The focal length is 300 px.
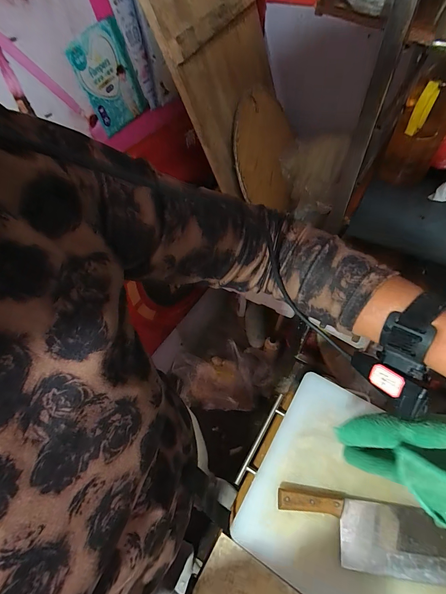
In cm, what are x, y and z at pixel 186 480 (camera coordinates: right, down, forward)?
(-4.7, 23.7, 38.0)

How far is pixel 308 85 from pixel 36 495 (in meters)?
1.28

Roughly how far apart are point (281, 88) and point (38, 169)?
120.3 centimetres

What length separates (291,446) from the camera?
59.2 centimetres

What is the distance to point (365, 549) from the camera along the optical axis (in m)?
0.49

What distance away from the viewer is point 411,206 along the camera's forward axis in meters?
0.72

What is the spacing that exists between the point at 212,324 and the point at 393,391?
4.217 feet

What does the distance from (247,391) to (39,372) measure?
3.967ft

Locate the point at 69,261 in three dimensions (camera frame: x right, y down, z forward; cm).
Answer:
(-9.6, -2.2, 18.8)

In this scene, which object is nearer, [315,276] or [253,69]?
[315,276]

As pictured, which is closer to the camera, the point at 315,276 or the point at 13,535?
the point at 13,535

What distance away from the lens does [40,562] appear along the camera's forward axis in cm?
17.6

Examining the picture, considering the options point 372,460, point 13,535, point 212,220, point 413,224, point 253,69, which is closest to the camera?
point 13,535

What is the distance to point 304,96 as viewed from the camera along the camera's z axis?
108.7 cm

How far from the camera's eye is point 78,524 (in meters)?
0.19

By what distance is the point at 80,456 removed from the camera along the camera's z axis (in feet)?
0.66

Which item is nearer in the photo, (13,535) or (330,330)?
(13,535)

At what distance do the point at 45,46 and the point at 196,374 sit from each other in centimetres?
115.5

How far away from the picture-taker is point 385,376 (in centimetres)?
26.3

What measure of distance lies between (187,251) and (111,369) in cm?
11.8

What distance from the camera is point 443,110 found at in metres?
0.61

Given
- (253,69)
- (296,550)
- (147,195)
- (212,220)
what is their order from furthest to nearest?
(253,69), (296,550), (212,220), (147,195)

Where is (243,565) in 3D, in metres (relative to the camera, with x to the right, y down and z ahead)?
(0.035, 0.453, 0.494)
